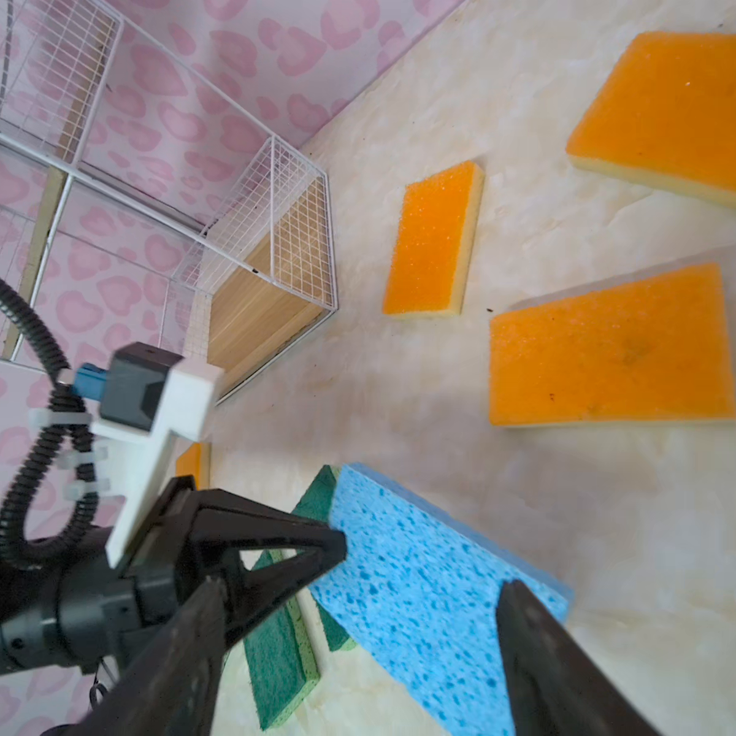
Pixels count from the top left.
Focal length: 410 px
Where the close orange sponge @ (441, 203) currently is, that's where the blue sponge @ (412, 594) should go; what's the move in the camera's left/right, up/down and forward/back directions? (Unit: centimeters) 4.1 centimeters to the right / 22.5 centimeters up / 13.7 centimeters forward.
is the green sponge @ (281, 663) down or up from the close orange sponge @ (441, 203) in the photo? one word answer Down.
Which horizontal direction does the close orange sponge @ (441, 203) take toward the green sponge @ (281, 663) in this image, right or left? Left.
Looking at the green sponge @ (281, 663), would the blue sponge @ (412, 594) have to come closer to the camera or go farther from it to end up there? Farther.
